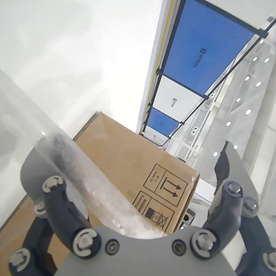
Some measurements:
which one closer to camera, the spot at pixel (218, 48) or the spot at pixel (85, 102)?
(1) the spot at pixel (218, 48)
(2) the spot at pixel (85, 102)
(2)
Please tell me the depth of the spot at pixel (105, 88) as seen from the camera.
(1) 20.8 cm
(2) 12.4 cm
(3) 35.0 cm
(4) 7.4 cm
(1)
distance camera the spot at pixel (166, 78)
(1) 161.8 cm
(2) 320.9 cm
(2)
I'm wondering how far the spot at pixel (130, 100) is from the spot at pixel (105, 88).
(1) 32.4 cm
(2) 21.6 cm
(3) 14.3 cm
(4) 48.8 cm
(3)
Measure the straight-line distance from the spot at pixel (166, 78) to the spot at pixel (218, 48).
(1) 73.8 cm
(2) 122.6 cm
(2)
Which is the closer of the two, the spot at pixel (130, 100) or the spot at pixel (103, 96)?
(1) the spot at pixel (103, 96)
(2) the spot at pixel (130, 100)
(1)
